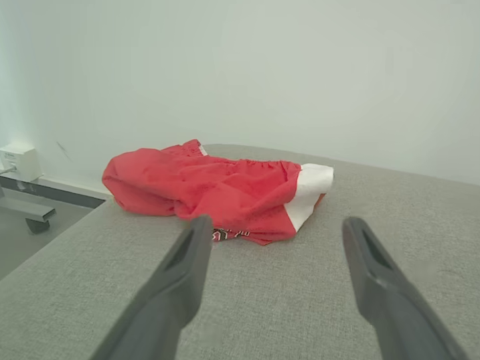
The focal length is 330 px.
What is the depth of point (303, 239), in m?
0.31
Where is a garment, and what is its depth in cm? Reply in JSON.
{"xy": [257, 197], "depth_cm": 29.7}
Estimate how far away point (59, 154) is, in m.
0.88
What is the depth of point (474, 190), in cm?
43.8
